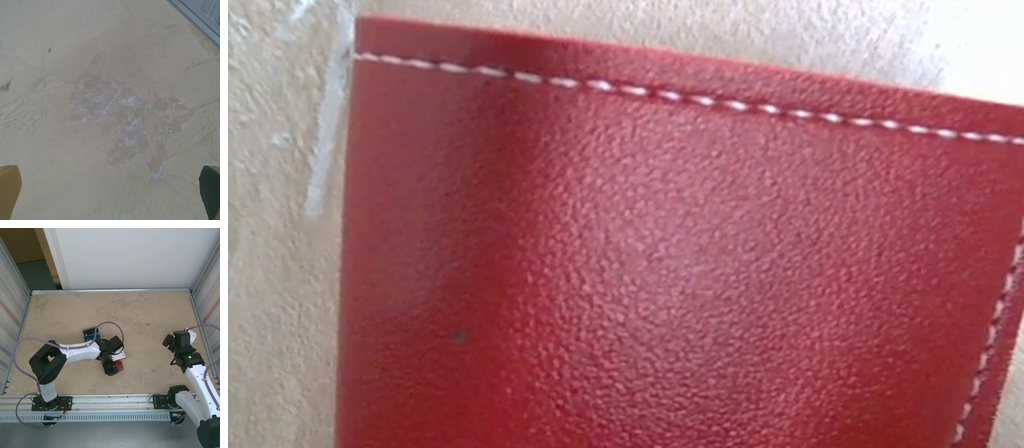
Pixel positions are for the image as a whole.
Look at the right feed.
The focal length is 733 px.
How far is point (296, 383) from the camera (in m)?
0.096
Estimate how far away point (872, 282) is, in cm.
7.1
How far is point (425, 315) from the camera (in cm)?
7.0
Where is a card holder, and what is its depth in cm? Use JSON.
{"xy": [683, 370], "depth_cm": 7.0}
